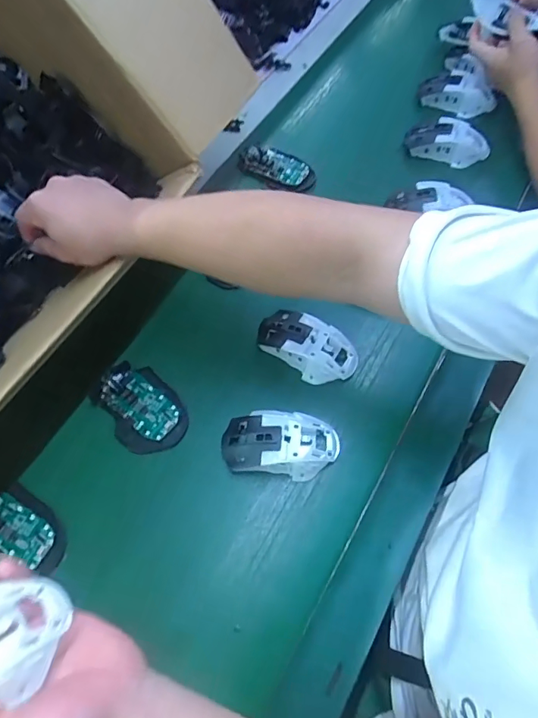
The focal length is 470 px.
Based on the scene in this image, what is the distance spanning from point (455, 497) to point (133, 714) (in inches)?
12.84

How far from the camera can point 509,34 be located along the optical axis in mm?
618

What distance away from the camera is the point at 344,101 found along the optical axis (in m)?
0.858

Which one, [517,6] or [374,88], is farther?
[374,88]

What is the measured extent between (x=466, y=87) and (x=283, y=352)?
489 mm

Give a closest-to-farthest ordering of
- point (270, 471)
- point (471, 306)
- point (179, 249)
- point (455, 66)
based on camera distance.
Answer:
point (471, 306)
point (179, 249)
point (270, 471)
point (455, 66)

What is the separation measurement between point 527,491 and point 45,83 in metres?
0.622

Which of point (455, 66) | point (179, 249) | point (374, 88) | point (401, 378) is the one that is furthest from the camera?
point (374, 88)

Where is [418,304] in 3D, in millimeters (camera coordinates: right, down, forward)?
(106, -38, 329)

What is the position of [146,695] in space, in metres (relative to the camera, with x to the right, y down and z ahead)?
(-0.076, 0.210, 0.295)

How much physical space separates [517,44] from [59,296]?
66.0cm

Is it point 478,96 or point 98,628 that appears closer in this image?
point 98,628

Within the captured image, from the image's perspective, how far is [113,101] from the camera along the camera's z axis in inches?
20.36

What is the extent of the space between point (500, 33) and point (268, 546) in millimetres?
721

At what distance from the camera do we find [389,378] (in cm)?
52.9

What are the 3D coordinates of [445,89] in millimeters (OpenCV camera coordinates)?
(256, -391, 677)

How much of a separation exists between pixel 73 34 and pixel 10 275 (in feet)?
0.815

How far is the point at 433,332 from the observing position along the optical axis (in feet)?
1.115

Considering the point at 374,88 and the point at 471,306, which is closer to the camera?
the point at 471,306

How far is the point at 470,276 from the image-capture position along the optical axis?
303 mm

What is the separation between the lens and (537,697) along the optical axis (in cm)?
23.8

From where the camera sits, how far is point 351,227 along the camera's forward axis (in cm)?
35.8

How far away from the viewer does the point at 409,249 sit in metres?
0.329
